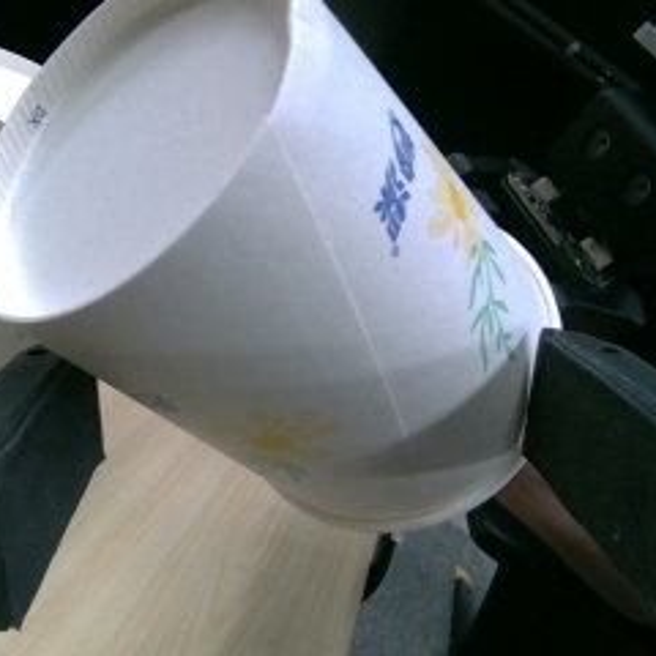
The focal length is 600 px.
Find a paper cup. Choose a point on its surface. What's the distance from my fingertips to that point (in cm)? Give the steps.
Where the fingertips would meet: pixel (308, 367), depth: about 11.4 cm
Paper cup: pixel (252, 247), depth: about 6.7 cm
Forward = object depth - fingertip depth = 6.7 - 11.4 = -4.7 cm
Right of the fingertips: about -1.0 cm
Down from the fingertips: about -1.7 cm
Distance = sqrt(forward^2 + right^2 + down^2) = sqrt((-4.7)^2 + (-1.0)^2 + (-1.7)^2) = 5.1 cm
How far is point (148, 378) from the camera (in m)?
0.08
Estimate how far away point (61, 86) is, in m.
0.10
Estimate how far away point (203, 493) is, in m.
0.34
